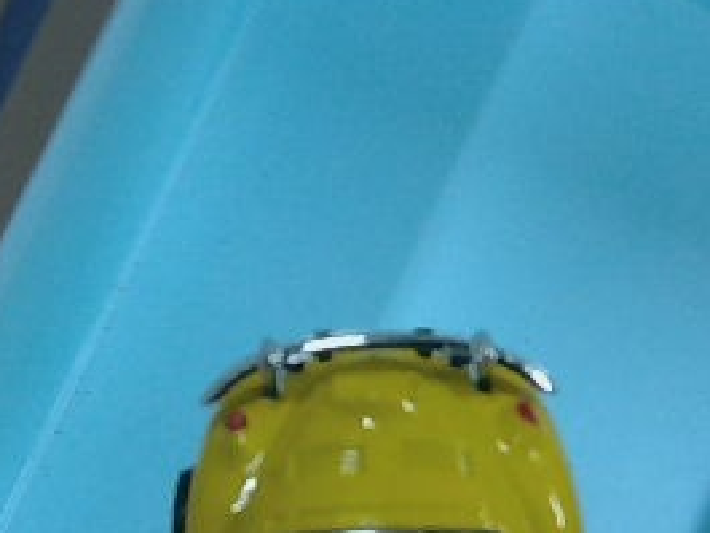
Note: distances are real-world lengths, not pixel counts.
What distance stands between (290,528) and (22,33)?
0.710ft

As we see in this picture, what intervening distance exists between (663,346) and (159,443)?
12.9cm

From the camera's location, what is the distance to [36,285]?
0.241 m

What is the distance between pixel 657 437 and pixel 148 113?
0.151 m

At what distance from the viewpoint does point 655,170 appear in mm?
319

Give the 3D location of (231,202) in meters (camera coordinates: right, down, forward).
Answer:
(-0.031, -0.016, 0.311)

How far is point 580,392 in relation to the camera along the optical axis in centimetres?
31.4

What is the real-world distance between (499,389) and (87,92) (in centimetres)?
10.3

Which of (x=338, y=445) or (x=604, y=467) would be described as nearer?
(x=338, y=445)

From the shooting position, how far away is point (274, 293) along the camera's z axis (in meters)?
0.310

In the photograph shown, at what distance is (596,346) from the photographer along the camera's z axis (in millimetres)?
315

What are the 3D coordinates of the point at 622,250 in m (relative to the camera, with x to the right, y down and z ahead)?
(0.068, -0.004, 0.317)

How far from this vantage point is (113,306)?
0.306m

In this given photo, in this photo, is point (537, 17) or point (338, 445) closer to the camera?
point (338, 445)

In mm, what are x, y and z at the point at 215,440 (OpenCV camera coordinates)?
(-16, 20, 142)

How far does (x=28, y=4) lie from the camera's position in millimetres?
314

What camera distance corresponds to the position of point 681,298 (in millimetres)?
317

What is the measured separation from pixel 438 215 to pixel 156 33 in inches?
4.06

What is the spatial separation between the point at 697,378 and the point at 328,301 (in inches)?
3.77

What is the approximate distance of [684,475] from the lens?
315 millimetres
